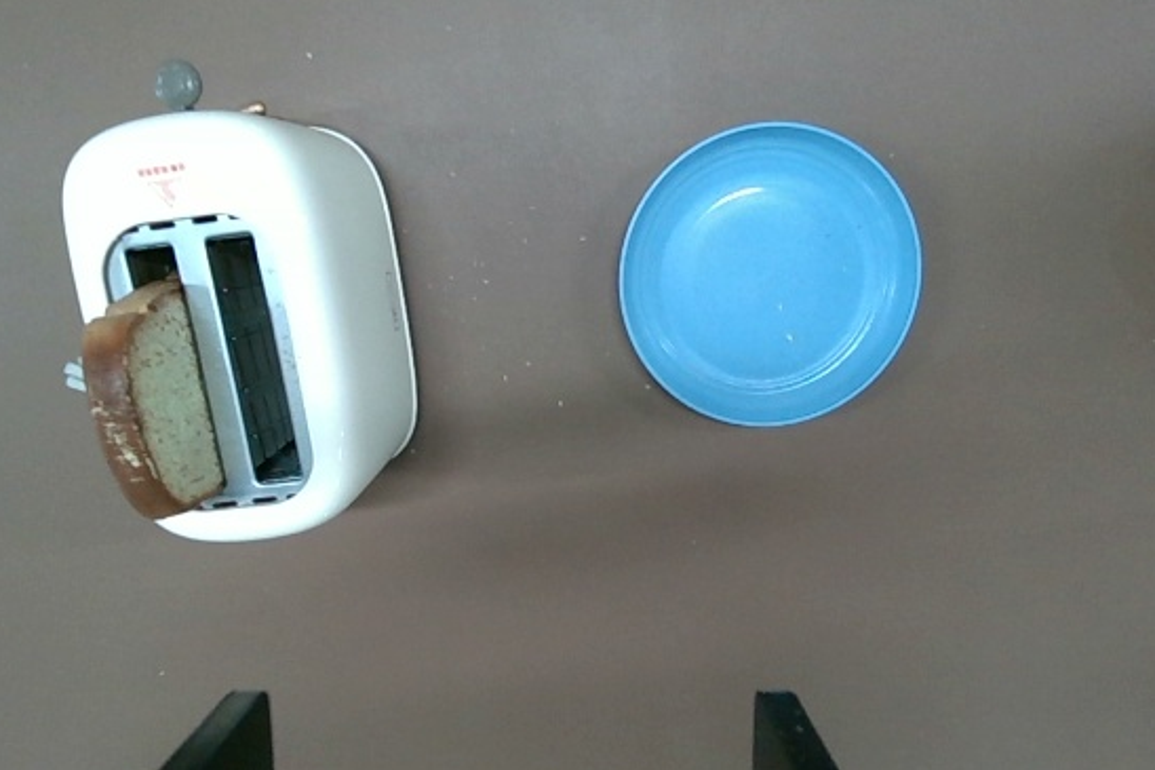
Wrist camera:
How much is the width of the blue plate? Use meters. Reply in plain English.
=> Around 0.198 metres, I'd say.
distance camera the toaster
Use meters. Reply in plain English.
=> 0.399 metres, roughly.
